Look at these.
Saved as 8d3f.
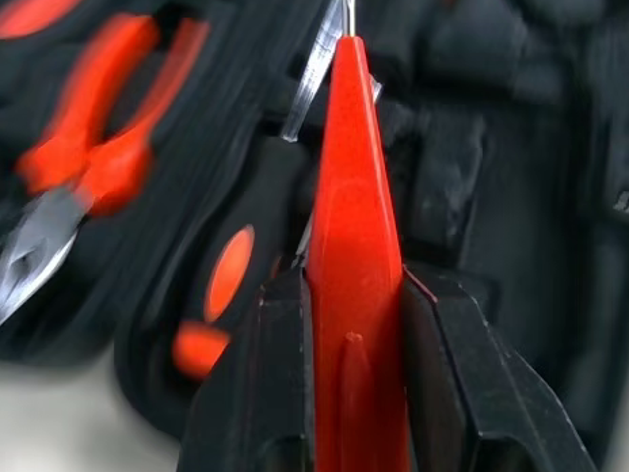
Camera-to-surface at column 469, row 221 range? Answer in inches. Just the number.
6.8
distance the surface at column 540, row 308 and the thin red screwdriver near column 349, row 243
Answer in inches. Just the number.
3.6
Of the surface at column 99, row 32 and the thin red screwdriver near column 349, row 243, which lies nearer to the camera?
thin red screwdriver near column 349, row 243
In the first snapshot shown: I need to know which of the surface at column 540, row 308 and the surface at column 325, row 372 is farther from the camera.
surface at column 540, row 308
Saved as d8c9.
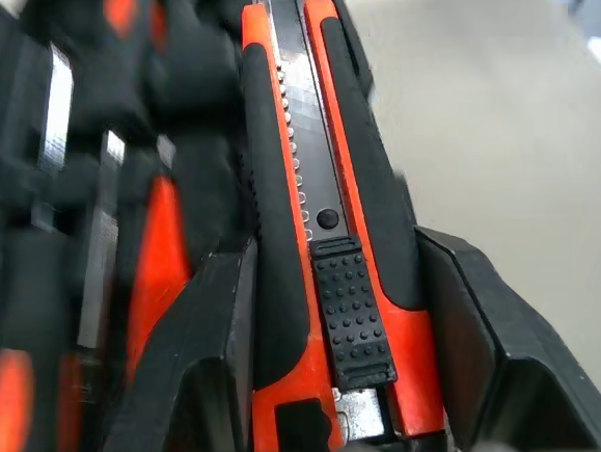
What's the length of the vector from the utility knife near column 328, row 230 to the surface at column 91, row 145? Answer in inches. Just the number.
3.7
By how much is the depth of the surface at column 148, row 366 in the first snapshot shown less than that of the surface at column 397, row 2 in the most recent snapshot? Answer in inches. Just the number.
1.8
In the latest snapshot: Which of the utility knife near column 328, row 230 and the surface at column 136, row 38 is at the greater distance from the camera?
surface at column 136, row 38
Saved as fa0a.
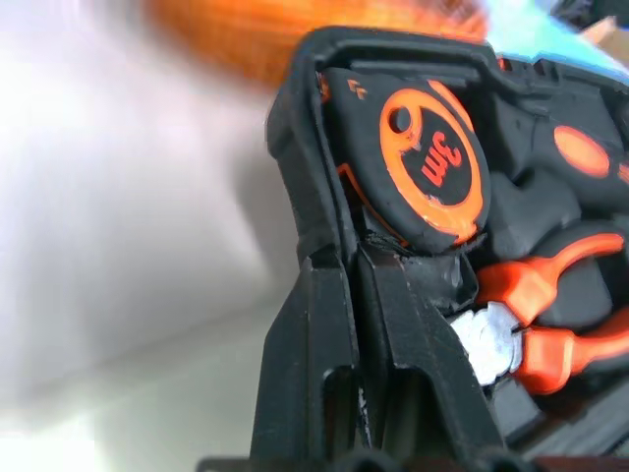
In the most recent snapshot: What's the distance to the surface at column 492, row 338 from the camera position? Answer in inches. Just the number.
4.2
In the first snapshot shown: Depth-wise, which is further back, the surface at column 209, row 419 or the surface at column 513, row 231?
surface at column 513, row 231
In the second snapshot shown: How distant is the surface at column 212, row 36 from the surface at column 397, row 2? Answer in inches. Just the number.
3.8
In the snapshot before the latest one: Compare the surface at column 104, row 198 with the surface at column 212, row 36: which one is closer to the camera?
surface at column 104, row 198
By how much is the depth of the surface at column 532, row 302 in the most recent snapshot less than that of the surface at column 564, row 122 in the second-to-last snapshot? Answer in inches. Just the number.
1.9
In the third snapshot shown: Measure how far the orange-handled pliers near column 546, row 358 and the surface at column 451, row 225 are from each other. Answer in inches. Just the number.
1.9
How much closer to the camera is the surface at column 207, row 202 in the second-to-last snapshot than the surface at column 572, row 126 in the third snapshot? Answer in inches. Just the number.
1.2
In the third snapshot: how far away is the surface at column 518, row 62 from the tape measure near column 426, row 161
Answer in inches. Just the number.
3.0
